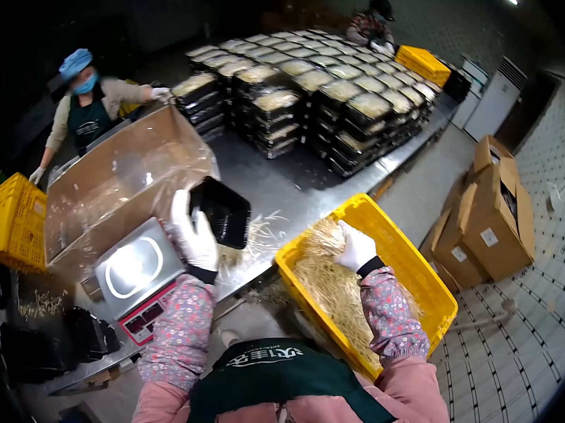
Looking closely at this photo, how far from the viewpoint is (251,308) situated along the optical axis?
129.6cm

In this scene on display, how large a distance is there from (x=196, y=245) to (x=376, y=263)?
0.369 m

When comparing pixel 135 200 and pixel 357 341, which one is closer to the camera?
pixel 135 200

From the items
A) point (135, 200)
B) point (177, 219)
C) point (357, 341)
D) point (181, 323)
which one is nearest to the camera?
point (181, 323)

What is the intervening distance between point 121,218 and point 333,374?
668 millimetres

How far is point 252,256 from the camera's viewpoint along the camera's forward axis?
2.188ft

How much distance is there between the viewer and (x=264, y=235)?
70.3 centimetres

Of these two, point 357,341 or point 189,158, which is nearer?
point 357,341

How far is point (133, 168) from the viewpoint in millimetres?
821

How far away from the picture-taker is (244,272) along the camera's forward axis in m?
0.646

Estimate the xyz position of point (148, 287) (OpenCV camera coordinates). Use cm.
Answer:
(-37.3, 21.5, 49.8)

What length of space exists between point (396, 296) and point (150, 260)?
626 millimetres

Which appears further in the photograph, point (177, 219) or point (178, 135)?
point (178, 135)

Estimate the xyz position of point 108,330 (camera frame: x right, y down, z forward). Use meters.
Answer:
(-0.603, 0.417, 0.484)

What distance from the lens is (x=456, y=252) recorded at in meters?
1.110

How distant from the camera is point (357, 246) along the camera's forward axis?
455mm

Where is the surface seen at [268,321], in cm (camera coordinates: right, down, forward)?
(-8.5, 71.5, 128.0)

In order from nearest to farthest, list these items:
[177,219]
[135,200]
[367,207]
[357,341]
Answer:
1. [177,219]
2. [135,200]
3. [357,341]
4. [367,207]

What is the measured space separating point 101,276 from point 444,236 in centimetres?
190.2

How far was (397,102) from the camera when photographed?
665 mm

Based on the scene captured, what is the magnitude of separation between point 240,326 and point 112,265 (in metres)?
0.959

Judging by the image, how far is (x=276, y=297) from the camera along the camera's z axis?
4.462 feet

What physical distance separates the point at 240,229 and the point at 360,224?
51.7cm
